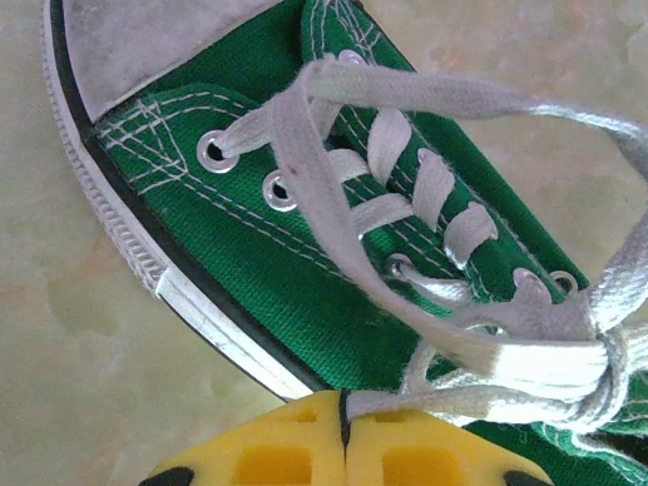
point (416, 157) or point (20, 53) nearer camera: Point (416, 157).
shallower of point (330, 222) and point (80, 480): Point (330, 222).
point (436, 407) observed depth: 3 inches.
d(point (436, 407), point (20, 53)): 6 inches.
